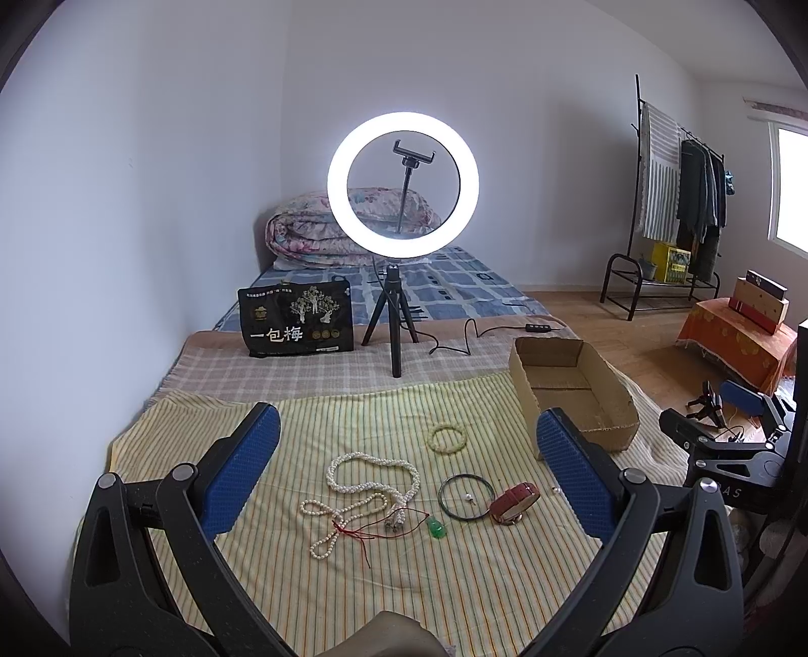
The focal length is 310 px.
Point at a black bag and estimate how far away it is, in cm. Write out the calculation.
Location: (287, 318)
Edge pixels: (293, 283), (298, 354)
Span in pixels = sqrt((298 - 293)^2 + (354 - 283)^2) = 71 px
Actual span ≈ 14.4 cm
Depth = focal length * actual span / span in pixels = 310 * 14.4 / 71 = 62.9 cm
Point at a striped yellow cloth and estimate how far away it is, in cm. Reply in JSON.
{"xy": [503, 566], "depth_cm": 23.7}
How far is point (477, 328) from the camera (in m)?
0.751
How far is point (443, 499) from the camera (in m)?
0.327
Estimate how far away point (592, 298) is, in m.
1.959
